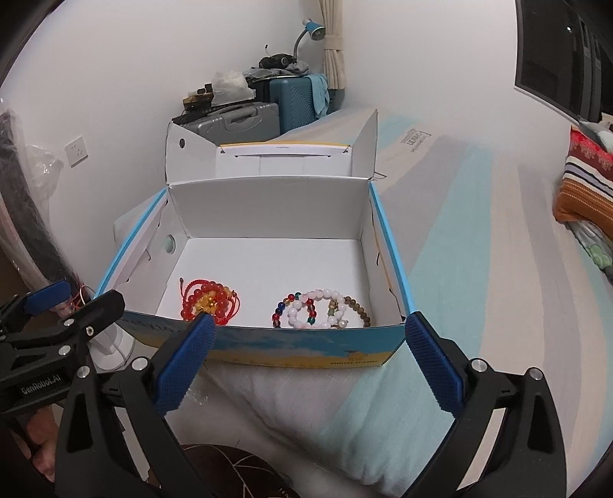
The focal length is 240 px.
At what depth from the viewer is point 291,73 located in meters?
0.948

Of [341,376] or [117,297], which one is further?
[341,376]

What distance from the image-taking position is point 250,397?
0.801 ft

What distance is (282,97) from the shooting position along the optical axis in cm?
92.3

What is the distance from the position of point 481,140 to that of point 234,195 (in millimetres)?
1209

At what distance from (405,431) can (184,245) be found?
0.449m

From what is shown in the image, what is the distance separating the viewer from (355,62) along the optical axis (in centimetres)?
101.0

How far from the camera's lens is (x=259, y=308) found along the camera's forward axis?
31.0 cm

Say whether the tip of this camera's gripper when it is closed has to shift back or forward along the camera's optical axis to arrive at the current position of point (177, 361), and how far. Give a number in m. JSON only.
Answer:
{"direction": "back", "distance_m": 0.061}

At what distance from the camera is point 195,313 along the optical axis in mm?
295

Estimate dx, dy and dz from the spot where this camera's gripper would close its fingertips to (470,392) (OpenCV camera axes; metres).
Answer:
(0.050, 0.010, -0.076)

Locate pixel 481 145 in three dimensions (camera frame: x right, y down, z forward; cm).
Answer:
(86.5, -53.4, 89.2)

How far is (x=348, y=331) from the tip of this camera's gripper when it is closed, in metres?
0.061

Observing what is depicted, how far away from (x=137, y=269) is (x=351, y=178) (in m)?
0.333

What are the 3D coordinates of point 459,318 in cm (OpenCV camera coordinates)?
(21.5, 10.1, 28.8)

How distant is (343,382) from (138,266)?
12.13 inches

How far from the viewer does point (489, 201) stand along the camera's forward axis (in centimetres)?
56.9

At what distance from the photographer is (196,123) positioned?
0.693 meters

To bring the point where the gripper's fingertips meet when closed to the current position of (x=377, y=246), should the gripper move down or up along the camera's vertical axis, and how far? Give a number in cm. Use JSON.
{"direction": "up", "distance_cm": 4.1}

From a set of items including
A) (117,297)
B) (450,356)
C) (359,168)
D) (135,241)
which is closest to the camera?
(450,356)

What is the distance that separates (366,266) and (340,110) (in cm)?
114.8

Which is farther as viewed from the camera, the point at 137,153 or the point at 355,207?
the point at 137,153

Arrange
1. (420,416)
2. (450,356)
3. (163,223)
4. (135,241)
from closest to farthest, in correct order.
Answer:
(450,356)
(420,416)
(135,241)
(163,223)

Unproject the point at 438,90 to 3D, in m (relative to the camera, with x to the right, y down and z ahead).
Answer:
(0.639, -0.809, 0.868)

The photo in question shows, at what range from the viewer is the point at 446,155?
810mm

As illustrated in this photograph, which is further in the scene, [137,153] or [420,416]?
[137,153]

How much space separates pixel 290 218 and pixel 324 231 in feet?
0.203
